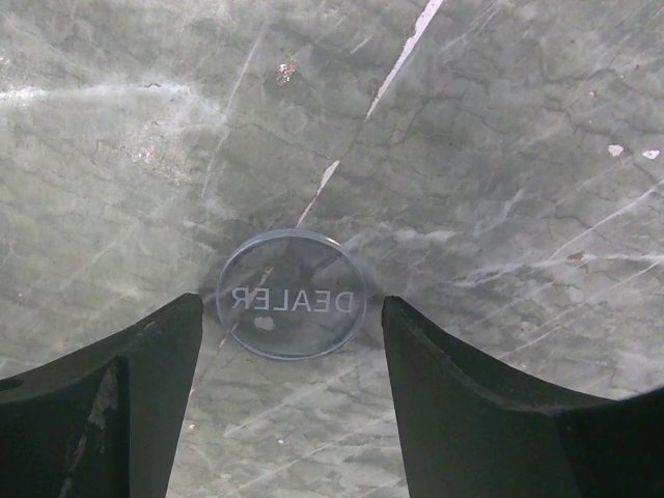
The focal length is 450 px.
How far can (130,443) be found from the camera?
0.291 feet

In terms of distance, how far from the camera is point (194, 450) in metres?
0.185

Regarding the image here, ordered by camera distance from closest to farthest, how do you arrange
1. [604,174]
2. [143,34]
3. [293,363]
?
[143,34]
[604,174]
[293,363]

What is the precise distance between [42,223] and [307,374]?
0.105 meters

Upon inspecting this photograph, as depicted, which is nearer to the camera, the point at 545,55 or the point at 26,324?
the point at 545,55

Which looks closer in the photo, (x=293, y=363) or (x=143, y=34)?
(x=143, y=34)

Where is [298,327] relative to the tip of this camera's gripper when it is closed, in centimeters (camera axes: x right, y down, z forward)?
(0.2, 1.0, 1.0)

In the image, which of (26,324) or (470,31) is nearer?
(470,31)

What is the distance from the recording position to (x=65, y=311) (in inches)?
6.01

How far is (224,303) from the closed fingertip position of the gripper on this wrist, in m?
0.023

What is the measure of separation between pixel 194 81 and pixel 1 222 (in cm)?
7.9

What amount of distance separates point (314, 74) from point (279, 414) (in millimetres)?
127

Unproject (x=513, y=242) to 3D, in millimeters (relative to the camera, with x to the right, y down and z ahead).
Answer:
(58, -2, 149)

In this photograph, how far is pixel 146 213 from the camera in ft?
0.454

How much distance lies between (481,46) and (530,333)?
100 millimetres

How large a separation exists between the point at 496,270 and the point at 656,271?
0.054m

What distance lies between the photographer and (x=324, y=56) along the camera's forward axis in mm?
121

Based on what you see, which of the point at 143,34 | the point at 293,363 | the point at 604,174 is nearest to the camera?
the point at 143,34

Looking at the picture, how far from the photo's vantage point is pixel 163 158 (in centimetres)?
13.1

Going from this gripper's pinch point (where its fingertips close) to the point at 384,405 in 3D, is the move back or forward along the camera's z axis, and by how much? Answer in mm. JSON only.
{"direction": "forward", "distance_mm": 29}

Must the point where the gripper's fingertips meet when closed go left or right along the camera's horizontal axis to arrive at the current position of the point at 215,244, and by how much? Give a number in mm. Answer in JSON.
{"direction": "left", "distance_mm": 24}

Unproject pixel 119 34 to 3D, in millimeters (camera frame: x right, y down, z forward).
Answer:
(-57, -57, 116)

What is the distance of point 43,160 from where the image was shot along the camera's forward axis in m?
0.130

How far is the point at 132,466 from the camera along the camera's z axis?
0.294ft

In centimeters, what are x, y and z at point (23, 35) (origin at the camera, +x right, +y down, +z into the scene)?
(-8.3, -5.7, 11.5)

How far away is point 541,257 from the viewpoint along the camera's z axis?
0.497 ft

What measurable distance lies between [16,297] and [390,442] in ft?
0.499
